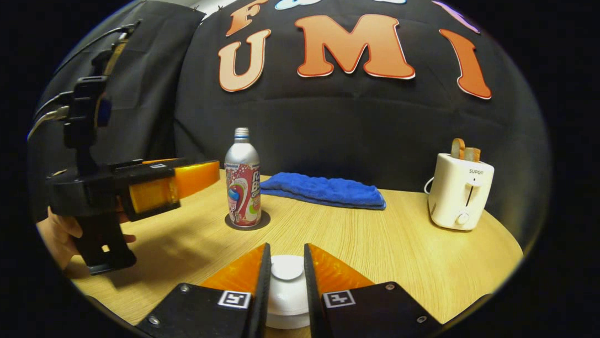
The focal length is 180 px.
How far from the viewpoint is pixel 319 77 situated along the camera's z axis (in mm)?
479

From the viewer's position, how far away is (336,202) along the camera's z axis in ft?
1.348

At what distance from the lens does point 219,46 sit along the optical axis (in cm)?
60.7

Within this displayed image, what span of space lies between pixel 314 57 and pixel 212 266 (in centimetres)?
64.7

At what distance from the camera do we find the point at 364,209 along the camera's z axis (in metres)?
0.393

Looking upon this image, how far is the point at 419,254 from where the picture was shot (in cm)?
20.3

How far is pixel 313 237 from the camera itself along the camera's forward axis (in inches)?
10.93

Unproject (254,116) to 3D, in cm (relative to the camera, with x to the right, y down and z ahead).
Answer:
(-16.7, -22.3, 61.7)

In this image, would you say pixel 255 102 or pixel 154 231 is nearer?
pixel 154 231

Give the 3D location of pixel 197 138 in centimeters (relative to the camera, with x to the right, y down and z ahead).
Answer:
(-53.1, -18.2, 79.7)

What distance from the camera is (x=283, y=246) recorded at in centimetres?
24.9

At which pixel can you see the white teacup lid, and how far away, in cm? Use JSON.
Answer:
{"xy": [287, 268], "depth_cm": 11.6}

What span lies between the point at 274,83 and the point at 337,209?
508 millimetres

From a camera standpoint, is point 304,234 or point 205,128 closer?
point 304,234

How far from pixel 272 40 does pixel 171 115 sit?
787 millimetres

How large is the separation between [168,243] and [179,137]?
918mm

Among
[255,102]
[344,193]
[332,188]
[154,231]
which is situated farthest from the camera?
[255,102]

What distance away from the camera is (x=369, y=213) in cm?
36.8
